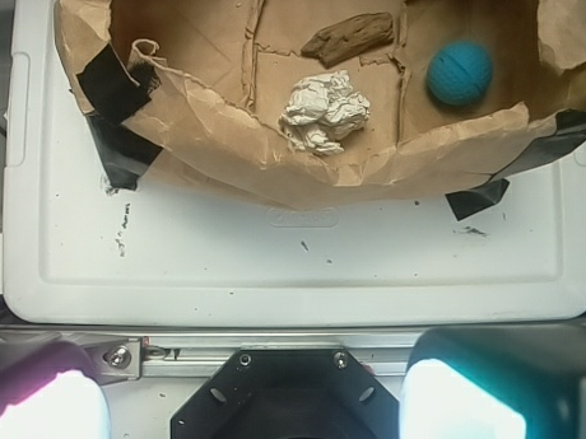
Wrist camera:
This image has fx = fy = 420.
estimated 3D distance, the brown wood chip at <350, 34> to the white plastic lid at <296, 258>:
15.5 cm.
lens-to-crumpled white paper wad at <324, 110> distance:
25.1 cm.
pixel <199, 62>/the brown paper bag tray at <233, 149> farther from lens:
Pixel <199, 62>.
